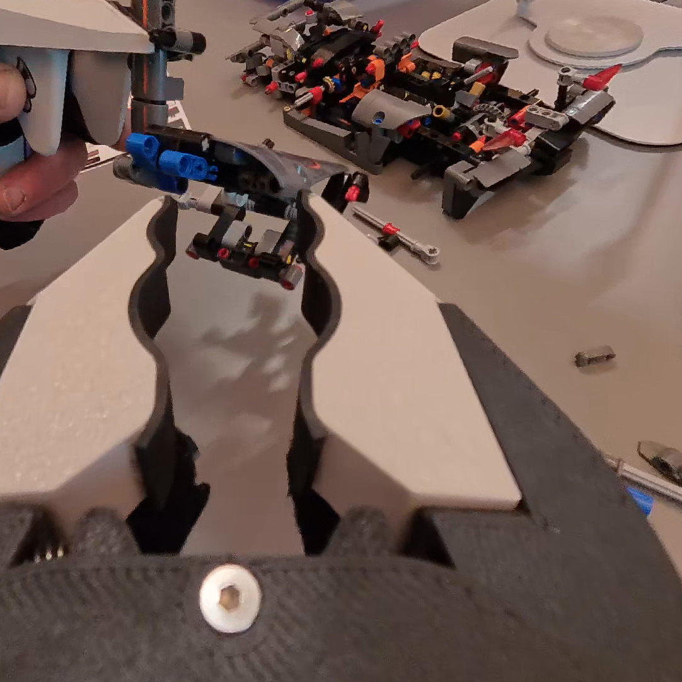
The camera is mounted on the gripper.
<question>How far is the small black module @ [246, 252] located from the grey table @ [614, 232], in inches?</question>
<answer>It comes to 8.8 inches.</answer>
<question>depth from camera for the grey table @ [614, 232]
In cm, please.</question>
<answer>Roughly 30.3 centimeters.</answer>
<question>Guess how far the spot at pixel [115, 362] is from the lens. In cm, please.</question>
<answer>Maybe 7.7 centimeters.</answer>
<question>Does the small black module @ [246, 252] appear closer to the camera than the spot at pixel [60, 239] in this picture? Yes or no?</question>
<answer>Yes.</answer>
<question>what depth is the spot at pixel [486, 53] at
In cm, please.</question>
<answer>The depth is 33.2 centimeters.</answer>
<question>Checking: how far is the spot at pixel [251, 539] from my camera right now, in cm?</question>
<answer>The spot at pixel [251, 539] sits about 22.1 centimeters away.</answer>
